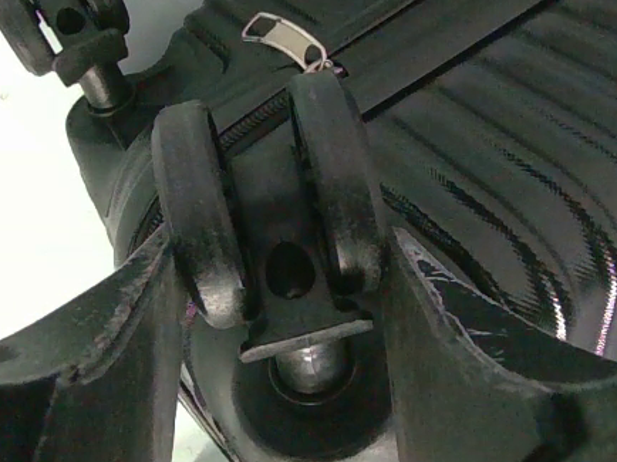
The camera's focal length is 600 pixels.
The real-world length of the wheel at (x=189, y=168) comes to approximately 2.0 inches.
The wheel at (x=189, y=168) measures 0.5 inches across.
